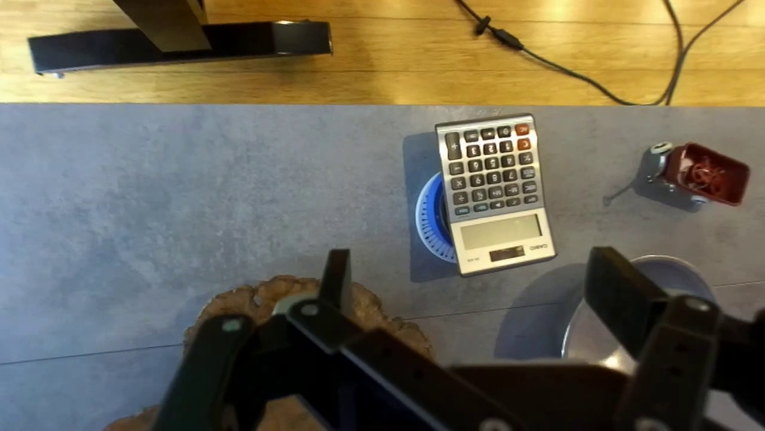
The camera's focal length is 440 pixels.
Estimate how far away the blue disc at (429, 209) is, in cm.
45.8
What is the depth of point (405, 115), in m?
0.444
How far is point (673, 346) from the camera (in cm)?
9.2
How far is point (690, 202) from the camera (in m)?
0.530
